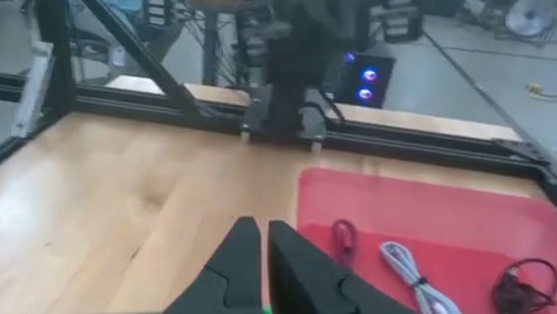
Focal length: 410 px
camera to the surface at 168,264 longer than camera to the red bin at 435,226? No.
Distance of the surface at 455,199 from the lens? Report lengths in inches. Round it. Approximately 18 in.
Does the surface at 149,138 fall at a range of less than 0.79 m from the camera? Yes.
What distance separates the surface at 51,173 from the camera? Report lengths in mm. Approximately 486 mm.
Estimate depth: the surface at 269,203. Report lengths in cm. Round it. Approximately 49 cm.
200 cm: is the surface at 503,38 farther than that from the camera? Yes.
